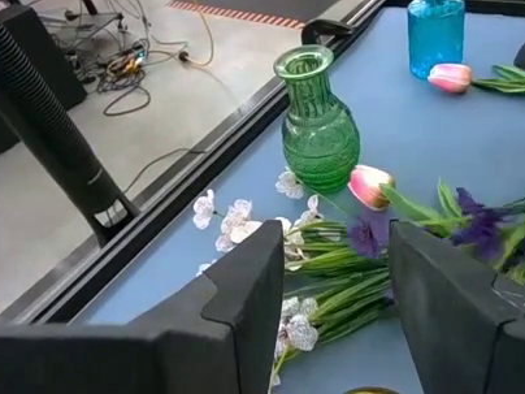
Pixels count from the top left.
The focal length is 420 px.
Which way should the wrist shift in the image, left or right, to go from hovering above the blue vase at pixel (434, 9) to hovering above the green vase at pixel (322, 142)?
Left
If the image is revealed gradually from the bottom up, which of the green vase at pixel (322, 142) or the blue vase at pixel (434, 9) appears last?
The blue vase
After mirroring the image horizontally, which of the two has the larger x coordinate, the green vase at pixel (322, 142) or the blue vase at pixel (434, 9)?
The green vase
